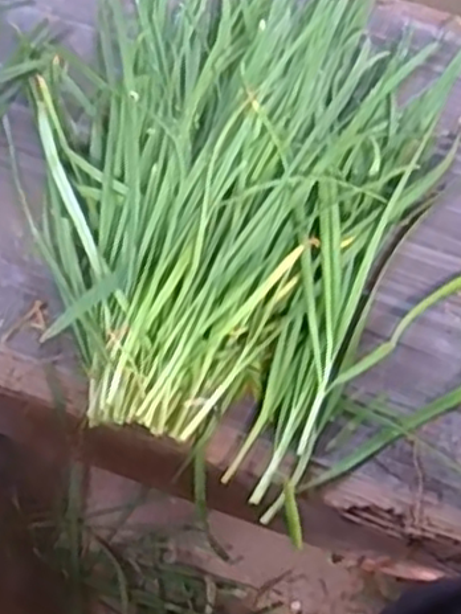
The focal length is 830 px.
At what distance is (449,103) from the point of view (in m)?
0.65

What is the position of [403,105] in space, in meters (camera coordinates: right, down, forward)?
(0.130, -0.153, 0.641)

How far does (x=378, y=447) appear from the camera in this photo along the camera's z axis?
0.53m

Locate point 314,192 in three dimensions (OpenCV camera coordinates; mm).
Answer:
(55, -76, 555)

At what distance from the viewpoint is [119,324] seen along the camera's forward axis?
0.48 m

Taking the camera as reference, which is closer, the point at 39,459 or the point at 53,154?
the point at 53,154

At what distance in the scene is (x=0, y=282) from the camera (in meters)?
0.54

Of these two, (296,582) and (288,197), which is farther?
(296,582)

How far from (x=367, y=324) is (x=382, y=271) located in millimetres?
41

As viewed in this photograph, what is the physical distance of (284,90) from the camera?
57.3 cm

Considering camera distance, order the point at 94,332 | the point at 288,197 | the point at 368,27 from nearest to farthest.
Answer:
1. the point at 94,332
2. the point at 288,197
3. the point at 368,27

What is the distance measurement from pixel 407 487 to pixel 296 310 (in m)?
0.13

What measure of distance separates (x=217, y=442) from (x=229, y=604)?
298mm

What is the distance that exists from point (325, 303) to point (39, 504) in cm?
36.1

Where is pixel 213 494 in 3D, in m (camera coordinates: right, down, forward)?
(-0.010, 0.114, 0.504)

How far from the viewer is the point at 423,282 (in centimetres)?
58.0

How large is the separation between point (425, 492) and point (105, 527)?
0.35 meters

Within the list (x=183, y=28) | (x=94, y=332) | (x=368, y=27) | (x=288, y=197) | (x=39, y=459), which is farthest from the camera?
(x=39, y=459)

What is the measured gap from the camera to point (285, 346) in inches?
20.89

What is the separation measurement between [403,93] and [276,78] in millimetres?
128

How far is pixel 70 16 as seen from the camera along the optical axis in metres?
0.64

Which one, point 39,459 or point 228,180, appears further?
point 39,459

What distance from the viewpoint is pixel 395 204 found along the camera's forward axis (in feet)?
1.91
